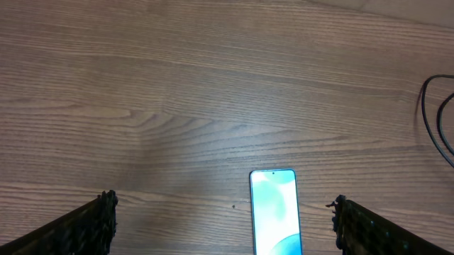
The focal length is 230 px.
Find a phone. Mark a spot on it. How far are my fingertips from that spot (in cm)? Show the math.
Where the fingertips would meet: at (225, 209), depth ≈ 9.5 cm
Phone: at (273, 183), depth ≈ 36.9 cm
Ahead = object depth − fingertip depth = 36.9 − 9.5 = 27.4 cm
Right of the fingertips ≈ 7.4 cm
Down from the fingertips ≈ 5.4 cm
Straight-line distance = √(ahead² + right² + down²) = √(27.4² + 7.4² + 5.4²) = 28.9 cm
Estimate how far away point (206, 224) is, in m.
0.35
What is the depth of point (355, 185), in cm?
39.7
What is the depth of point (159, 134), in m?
0.36
